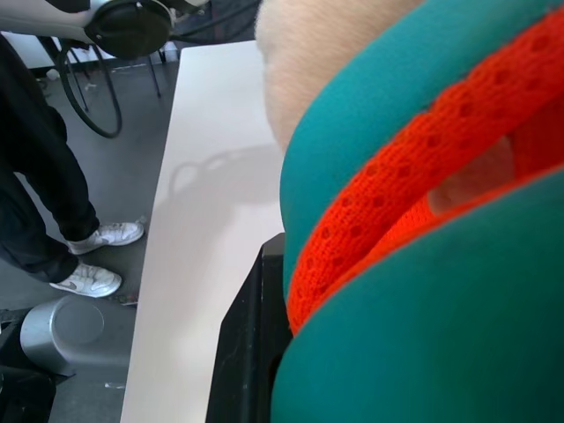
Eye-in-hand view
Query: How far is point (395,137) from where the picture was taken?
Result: Approx. 0.049 meters
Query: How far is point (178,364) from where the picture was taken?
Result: Approx. 0.249 meters
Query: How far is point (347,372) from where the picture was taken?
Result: Approx. 0.050 meters
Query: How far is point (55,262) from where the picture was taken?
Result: Approx. 1.117 meters
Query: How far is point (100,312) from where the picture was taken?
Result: Approx. 0.402 meters
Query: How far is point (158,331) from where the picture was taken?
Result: Approx. 0.266 meters
